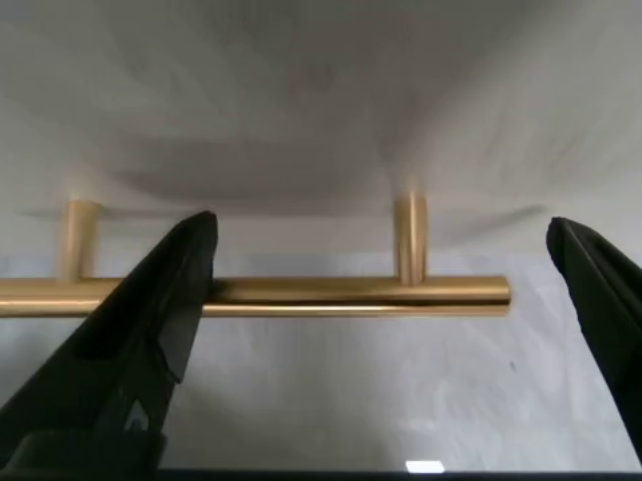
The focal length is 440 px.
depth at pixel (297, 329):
0.541 metres
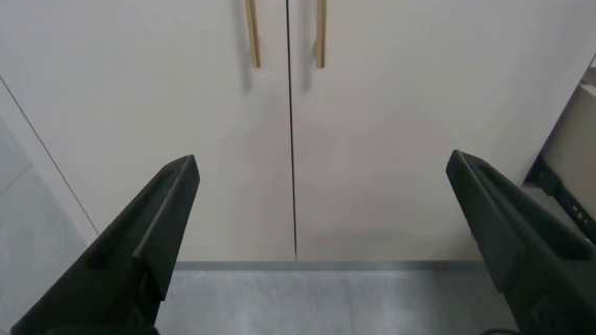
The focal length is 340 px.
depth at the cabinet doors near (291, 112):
0.481 metres
